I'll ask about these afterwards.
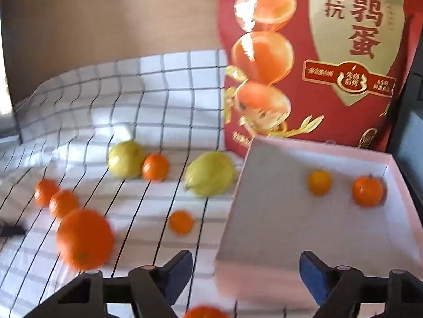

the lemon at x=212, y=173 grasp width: 7.0 cm
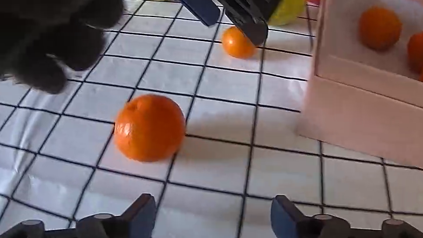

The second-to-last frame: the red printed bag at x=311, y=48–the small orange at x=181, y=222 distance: 25.1 cm
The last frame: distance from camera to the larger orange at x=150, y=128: 18.3 cm
